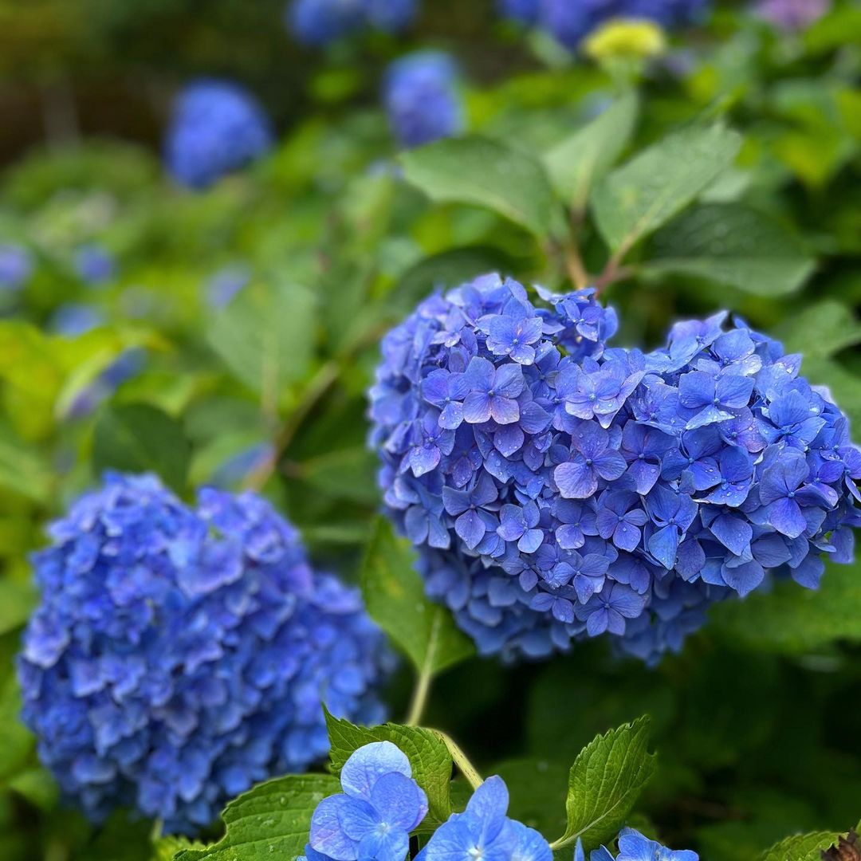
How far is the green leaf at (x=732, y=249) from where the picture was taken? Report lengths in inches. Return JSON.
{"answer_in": 31.0}
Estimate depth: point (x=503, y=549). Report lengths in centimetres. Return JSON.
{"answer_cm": 63.4}
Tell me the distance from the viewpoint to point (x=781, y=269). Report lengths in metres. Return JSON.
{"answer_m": 0.776}
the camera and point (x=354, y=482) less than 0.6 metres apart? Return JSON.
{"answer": false}
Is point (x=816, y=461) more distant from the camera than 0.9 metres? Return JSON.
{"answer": false}
